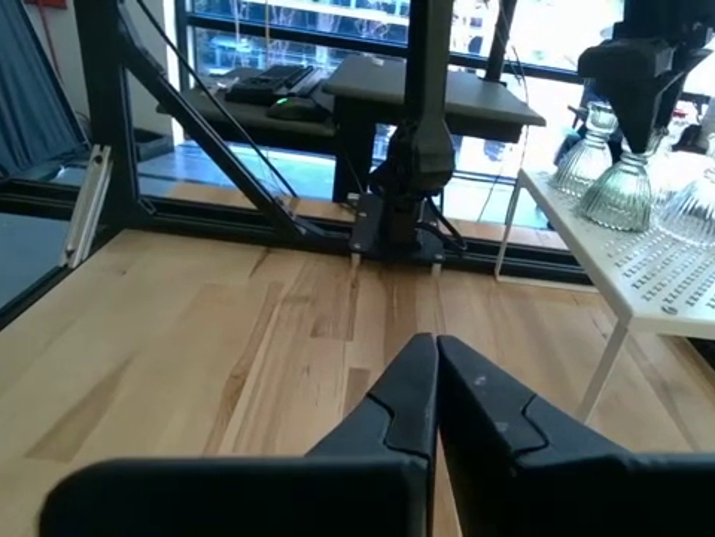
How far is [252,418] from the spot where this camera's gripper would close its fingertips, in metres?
0.32

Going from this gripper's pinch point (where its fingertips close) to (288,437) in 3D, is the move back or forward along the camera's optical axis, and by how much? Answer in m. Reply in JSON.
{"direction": "forward", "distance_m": 0.272}

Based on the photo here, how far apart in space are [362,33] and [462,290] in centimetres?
316.0

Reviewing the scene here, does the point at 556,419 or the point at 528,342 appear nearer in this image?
the point at 556,419

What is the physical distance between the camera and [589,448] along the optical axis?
56mm

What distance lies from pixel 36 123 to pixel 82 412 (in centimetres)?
306.3

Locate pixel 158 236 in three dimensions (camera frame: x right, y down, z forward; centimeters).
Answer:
(-25.4, -4.1, 63.9)

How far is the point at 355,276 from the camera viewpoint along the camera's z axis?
606mm

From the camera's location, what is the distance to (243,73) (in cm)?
121.6

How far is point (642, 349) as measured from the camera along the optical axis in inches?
20.79

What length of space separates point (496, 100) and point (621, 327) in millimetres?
893

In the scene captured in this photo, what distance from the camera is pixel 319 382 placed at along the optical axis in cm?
43.6

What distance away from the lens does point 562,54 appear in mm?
3197

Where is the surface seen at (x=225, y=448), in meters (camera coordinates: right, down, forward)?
(-0.097, 0.134, 0.366)

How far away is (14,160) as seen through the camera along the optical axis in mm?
2697

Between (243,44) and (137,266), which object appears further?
(243,44)

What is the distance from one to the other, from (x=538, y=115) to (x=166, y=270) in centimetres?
79.5

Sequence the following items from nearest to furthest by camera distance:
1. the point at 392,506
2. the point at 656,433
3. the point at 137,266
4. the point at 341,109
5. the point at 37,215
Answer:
the point at 392,506
the point at 656,433
the point at 137,266
the point at 37,215
the point at 341,109

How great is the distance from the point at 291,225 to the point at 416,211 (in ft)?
0.54

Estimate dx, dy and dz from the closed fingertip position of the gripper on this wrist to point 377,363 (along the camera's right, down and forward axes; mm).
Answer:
(1, 73, 360)

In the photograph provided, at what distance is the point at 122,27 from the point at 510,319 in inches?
21.13

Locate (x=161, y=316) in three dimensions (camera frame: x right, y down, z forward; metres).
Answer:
(-0.194, 0.048, 0.495)

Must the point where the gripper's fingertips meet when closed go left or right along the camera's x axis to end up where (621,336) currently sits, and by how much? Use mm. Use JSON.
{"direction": "right", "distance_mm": 158}

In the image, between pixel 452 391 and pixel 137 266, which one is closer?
pixel 452 391

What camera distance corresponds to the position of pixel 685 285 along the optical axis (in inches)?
13.39

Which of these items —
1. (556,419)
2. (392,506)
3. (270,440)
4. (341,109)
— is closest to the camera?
(392,506)

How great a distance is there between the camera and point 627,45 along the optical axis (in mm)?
322
